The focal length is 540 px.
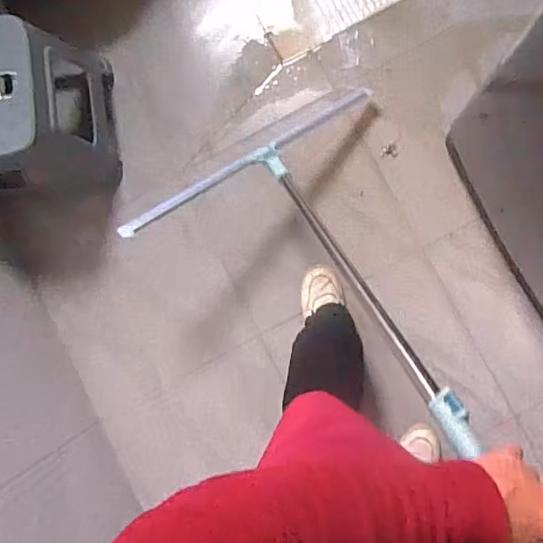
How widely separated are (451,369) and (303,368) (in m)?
0.340

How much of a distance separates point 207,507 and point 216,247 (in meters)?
0.971

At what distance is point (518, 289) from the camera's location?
1.138 m

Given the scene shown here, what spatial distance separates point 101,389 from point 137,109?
637 millimetres

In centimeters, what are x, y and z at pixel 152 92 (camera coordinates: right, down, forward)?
(-27.9, -42.7, 127.7)

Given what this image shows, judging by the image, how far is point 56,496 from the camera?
105.0 centimetres

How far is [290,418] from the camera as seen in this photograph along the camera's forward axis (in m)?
0.773

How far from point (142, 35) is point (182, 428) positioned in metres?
0.923

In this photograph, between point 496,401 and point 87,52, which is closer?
point 496,401

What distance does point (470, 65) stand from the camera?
110.4 centimetres

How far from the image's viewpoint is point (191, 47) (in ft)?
4.144

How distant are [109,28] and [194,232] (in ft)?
1.833

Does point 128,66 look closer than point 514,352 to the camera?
No

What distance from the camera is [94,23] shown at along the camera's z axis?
131.9 cm

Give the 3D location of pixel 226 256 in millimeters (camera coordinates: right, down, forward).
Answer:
(-99, -36, 1255)

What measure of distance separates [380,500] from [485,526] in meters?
0.096

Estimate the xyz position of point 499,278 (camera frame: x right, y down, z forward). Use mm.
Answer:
(500, 16, 1150)

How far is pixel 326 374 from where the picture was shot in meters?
1.054

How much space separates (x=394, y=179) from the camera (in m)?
1.176

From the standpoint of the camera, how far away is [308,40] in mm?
1220
